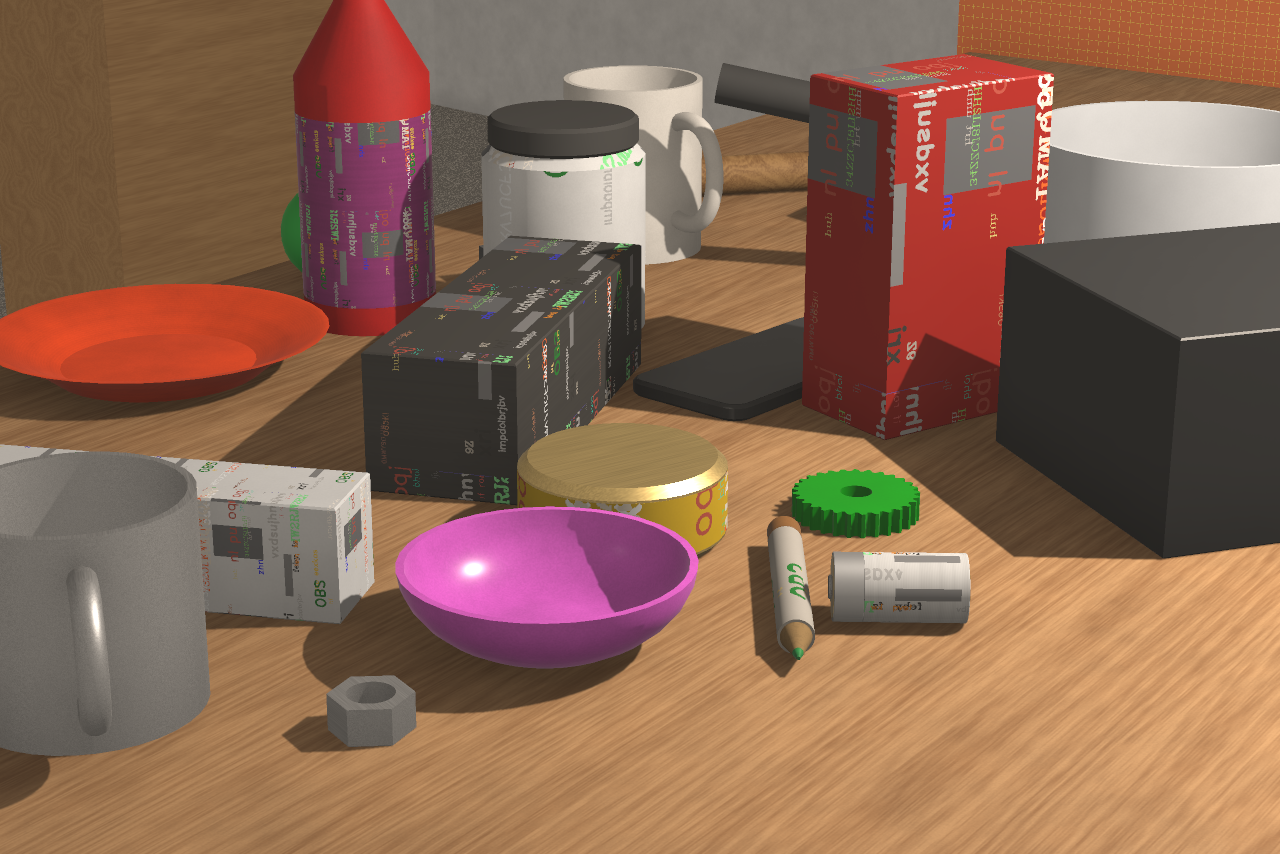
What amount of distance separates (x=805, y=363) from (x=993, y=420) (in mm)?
92

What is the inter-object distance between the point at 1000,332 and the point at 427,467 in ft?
0.923

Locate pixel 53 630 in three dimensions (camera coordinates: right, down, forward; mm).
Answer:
(-189, 65, 742)

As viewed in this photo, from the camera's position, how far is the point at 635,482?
89.8cm

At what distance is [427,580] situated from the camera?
0.851m

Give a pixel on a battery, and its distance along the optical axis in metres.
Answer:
(899, 587), 0.843 metres

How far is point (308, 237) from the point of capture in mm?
1197

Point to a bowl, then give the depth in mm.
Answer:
[547, 583], 875 mm

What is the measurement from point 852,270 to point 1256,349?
0.684ft

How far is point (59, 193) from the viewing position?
137.27 inches

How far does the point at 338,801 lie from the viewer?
728 mm

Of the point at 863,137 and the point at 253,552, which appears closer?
the point at 253,552

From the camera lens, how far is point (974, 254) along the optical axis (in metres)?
1.048

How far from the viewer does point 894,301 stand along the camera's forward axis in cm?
102.7

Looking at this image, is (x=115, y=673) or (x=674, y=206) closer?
(x=115, y=673)

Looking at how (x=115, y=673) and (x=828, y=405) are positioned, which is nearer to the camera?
(x=115, y=673)

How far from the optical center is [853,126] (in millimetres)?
1023

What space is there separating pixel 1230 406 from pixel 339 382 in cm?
44.0

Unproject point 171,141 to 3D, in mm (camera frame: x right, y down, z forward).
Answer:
(-707, -431, 3479)
